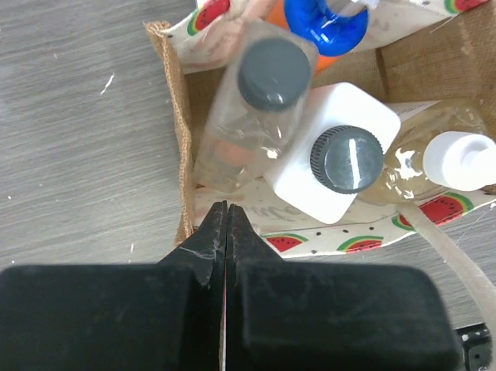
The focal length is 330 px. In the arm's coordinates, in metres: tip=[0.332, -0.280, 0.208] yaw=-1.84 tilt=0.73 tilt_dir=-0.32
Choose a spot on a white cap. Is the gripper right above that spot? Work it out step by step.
White cap: at (459, 158)
Going straight down, the gripper lands at: (218, 160)
Offset right in the image ≈ 0.121 m
Offset up in the image ≈ 0.023 m
Image right, in the arm's axes = (cos(yaw), sin(yaw)) = (cos(-1.84), sin(-1.84)) = (-0.266, -0.964)
Image up, in the arm's axes = (-sin(yaw), cos(yaw)) = (0.964, -0.266)
Move = offset right × image right + offset up × image up = 0.121 × (-0.266, -0.964) + 0.023 × (0.964, -0.266) = (-0.010, -0.123) m
Goal = tip + move = (0.332, -0.280) + (-0.010, -0.123) = (0.322, -0.403) m
Distance to move = √((-0.010)² + (-0.123)²) = 0.123 m
Lined up (within 0.02 m)? 0.123 ≥ 0.02, so no
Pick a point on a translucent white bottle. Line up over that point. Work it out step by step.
Translucent white bottle: at (262, 92)
Going straight down, the gripper lands at: (218, 160)
Offset right in the image ≈ 0.017 m
Offset up in the image ≈ 0.054 m
Image right, in the arm's axes = (cos(yaw), sin(yaw)) = (cos(-1.84), sin(-1.84)) = (-0.266, -0.964)
Image up, in the arm's axes = (-sin(yaw), cos(yaw)) = (0.964, -0.266)
Move = offset right × image right + offset up × image up = 0.017 × (-0.266, -0.964) + 0.054 × (0.964, -0.266) = (0.048, -0.031) m
Goal = tip + move = (0.332, -0.280) + (0.048, -0.031) = (0.380, -0.311) m
Distance to move = √(0.048² + (-0.031)²) = 0.057 m
Lined up already (within 0.02 m)? 0.057 ≥ 0.02, so no
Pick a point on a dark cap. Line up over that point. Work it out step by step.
Dark cap: at (347, 153)
Going straight down, the gripper lands at: (218, 160)
Offset right in the image ≈ 0.061 m
Offset up in the image ≈ 0.025 m
Image right, in the arm's axes = (cos(yaw), sin(yaw)) = (cos(-1.84), sin(-1.84)) = (-0.266, -0.964)
Image up, in the arm's axes = (-sin(yaw), cos(yaw)) = (0.964, -0.266)
Move = offset right × image right + offset up × image up = 0.061 × (-0.266, -0.964) + 0.025 × (0.964, -0.266) = (0.008, -0.065) m
Goal = tip + move = (0.332, -0.280) + (0.008, -0.065) = (0.340, -0.345) m
Distance to move = √(0.008² + (-0.065)²) = 0.065 m
Lined up already (within 0.02 m)? 0.065 ≥ 0.02, so no
